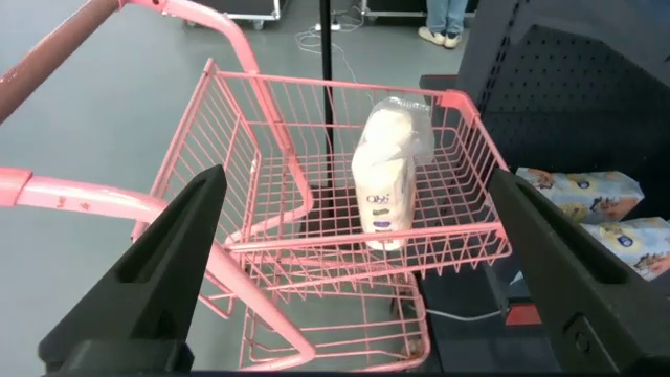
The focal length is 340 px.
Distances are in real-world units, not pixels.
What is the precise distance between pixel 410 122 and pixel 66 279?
1.269 meters

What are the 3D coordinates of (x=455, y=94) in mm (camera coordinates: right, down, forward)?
(216, -176, 608)

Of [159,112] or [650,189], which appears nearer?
[650,189]

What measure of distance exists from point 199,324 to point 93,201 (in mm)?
853

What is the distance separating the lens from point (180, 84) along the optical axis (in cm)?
189.5

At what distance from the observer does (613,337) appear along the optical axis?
0.236 feet

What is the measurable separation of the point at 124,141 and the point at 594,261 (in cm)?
186.1

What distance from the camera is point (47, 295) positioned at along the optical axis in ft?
3.670

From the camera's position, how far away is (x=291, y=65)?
2.066 meters

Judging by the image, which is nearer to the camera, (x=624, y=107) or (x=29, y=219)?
(x=624, y=107)

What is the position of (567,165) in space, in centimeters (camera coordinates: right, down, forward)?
(50.8, -6.2, 74.4)

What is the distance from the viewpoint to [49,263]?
1.188 m

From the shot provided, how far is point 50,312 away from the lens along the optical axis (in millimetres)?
1087

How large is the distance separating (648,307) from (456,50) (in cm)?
235.9

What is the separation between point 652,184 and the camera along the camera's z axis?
722mm

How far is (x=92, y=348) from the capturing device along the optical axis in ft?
0.205

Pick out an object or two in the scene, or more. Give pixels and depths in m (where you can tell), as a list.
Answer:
- pack [389,169]: 0.433 m
- cart [314,85]

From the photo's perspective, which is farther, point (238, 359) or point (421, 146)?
point (238, 359)
